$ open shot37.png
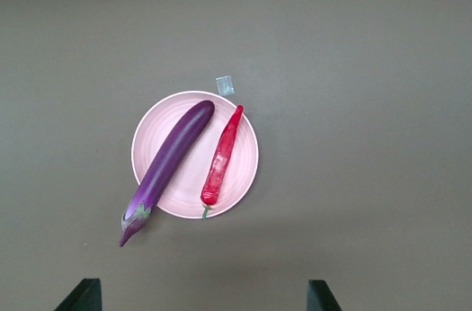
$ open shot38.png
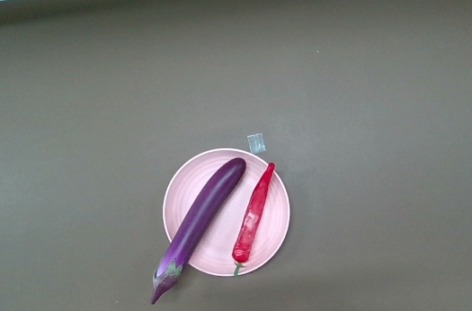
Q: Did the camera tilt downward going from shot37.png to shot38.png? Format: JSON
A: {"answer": "no"}
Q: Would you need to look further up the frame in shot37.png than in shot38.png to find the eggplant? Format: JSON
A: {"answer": "yes"}
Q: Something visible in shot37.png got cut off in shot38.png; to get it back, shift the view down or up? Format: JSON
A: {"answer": "down"}
